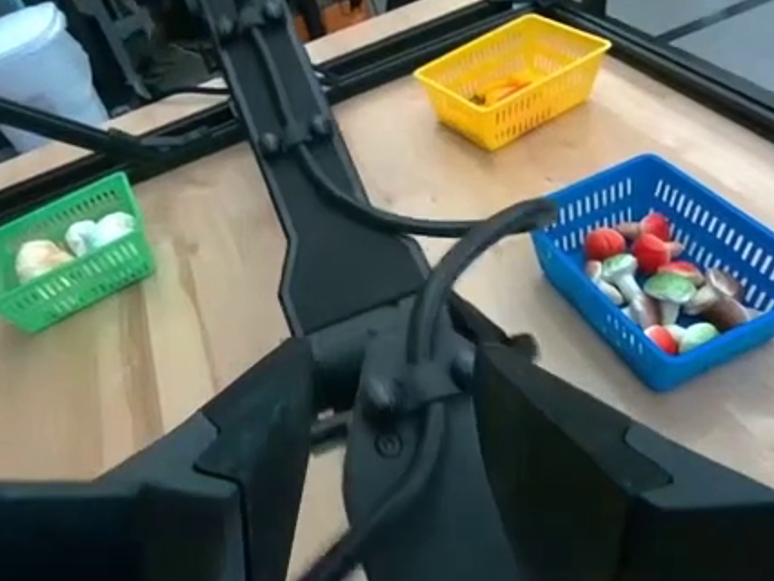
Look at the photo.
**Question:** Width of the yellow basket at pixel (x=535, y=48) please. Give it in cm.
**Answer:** Around 16.1cm, I'd say.

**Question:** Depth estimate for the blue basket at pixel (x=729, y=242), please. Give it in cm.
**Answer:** 37.8cm or so.

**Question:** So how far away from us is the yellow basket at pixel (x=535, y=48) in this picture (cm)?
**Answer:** Maybe 62.1cm.

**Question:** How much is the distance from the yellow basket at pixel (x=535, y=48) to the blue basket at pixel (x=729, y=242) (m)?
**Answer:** My estimate is 0.327m.

